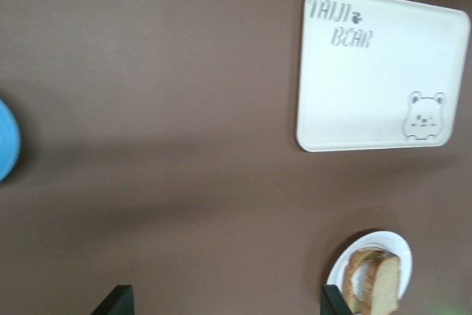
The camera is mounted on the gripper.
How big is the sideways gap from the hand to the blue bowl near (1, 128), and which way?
left by 27.8 cm

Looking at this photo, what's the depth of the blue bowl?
36.6 cm

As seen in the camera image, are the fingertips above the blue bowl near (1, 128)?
no

